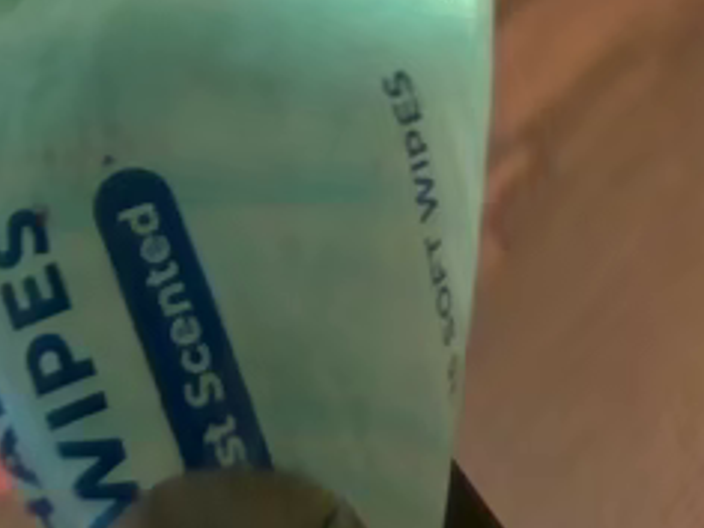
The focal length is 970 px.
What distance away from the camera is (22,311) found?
0.070m

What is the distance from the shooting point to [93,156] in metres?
0.071

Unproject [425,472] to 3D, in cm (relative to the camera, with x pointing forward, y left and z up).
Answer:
(7.5, -0.5, -1.5)

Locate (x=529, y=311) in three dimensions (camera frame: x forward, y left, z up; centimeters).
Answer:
(24.6, -4.3, -1.1)

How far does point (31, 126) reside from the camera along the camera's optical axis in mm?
72

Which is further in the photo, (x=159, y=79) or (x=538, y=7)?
(x=538, y=7)

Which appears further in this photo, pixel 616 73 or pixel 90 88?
pixel 616 73

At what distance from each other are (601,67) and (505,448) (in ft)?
0.328

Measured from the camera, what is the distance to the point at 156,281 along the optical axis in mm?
70

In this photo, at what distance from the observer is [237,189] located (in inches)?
2.87

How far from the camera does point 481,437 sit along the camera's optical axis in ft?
0.793

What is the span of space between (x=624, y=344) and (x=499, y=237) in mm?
44

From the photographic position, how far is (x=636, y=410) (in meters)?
0.256

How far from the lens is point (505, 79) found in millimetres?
244

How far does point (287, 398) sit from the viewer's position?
0.072m

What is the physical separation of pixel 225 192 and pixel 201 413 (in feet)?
0.053

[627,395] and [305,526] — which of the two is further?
[627,395]

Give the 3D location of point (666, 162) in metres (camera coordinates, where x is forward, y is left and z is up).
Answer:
(0.261, -0.082, 0.027)

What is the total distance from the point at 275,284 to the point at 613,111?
7.90 inches
